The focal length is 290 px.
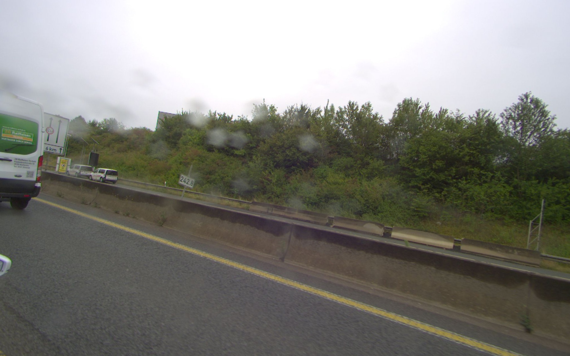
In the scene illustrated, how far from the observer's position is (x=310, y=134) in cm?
3906

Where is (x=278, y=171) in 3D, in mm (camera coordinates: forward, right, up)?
(35538, -959, 1631)

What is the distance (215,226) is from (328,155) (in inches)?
1240

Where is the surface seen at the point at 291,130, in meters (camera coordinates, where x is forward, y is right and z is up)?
(42.61, 0.71, 7.82)

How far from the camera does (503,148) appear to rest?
26707 mm

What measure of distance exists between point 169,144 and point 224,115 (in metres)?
12.0

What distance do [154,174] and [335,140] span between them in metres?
26.5

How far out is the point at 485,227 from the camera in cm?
2417

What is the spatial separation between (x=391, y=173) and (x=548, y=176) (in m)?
13.2

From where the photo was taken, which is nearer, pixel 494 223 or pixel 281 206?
pixel 494 223

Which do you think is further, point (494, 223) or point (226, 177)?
point (226, 177)

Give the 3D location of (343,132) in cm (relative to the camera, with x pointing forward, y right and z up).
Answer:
(3995, 786, 704)

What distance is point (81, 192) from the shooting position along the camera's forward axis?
35.8 feet

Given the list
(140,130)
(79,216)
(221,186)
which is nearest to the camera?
(79,216)

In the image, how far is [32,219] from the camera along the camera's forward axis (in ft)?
22.4

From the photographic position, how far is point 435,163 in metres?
28.4

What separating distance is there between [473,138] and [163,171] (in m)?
39.5

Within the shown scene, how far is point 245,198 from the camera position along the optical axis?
1365 inches

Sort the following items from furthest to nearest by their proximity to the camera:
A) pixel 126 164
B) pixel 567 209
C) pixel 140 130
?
pixel 140 130 > pixel 126 164 > pixel 567 209

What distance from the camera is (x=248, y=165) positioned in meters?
41.1

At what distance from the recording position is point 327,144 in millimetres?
39332

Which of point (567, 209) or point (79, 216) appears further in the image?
point (567, 209)

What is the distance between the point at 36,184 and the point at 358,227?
64.2 ft
